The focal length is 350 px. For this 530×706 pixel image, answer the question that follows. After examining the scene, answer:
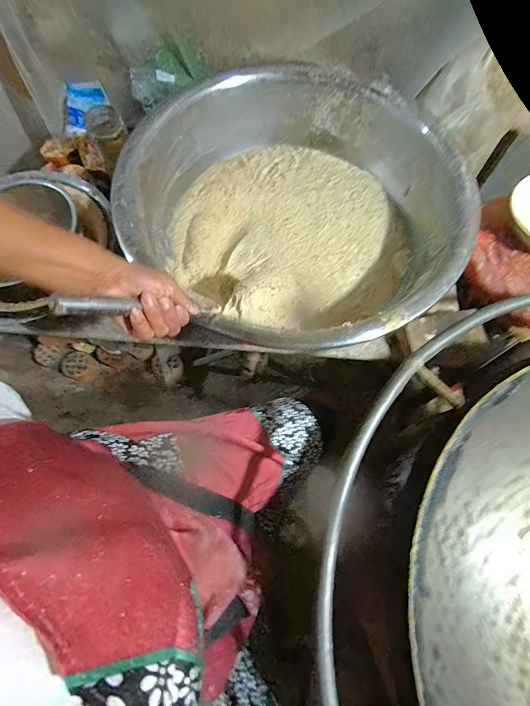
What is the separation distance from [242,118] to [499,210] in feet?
1.860

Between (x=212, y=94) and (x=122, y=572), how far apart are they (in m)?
0.786

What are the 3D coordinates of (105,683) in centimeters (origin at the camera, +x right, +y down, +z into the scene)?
(-6.3, 13.0, 13.6)

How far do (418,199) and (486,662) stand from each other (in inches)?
27.92

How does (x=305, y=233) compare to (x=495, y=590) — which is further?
(x=305, y=233)

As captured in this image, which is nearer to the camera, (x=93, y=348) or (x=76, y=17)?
(x=76, y=17)

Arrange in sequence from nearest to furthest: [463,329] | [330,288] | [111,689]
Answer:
[111,689]
[463,329]
[330,288]

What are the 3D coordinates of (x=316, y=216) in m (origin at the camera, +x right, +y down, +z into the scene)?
(0.107, -0.288, 0.726)

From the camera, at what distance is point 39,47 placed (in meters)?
0.784

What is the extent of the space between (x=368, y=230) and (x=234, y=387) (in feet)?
2.679

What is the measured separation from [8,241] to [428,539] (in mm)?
495

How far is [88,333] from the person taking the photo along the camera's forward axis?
0.666m

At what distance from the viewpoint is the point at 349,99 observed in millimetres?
701

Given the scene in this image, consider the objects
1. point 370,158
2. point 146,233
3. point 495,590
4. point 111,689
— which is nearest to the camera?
point 111,689

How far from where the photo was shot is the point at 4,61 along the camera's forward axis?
814mm

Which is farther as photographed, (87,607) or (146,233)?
(146,233)

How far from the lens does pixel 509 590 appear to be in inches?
13.87

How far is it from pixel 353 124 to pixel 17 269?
0.714 metres

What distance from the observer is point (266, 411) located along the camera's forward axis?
590 mm

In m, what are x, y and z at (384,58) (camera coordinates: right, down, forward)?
(0.232, -0.573, 0.672)

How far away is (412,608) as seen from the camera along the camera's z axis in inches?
13.58

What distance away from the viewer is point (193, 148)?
71.2 cm

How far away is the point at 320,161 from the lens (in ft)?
2.541
